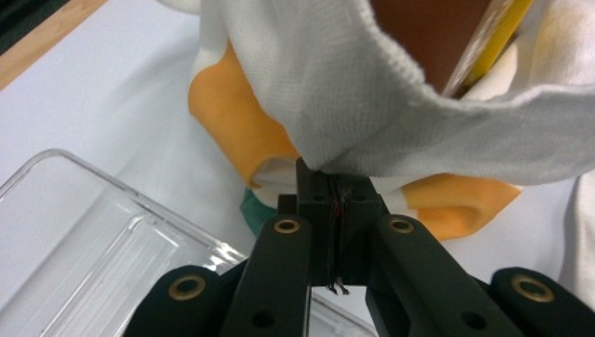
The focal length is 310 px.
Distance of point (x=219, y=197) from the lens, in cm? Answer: Around 19.8 cm.
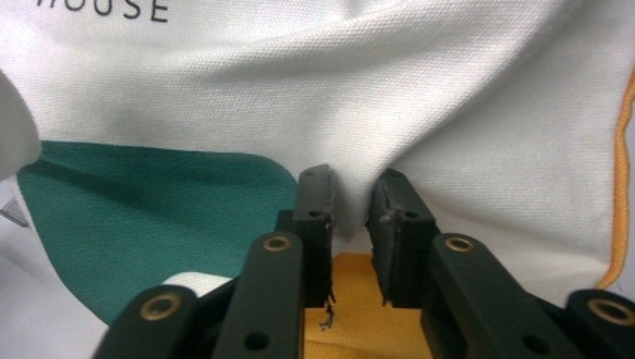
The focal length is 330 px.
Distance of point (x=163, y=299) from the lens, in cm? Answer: Around 5.9 cm.
